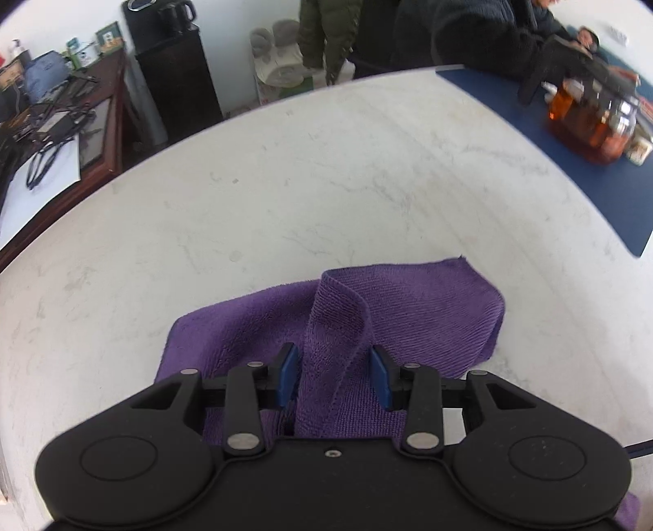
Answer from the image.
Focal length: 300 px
The scene depth at the spot at pixel column 168, row 505 is 3.5 cm.
Seen from the camera, the spot at pixel column 558, row 236 lies further off than the spot at pixel column 132, row 368 by about 4.1 cm.
From where the picture was taken, the spot at pixel column 342, row 326 is about 14.4 cm away.
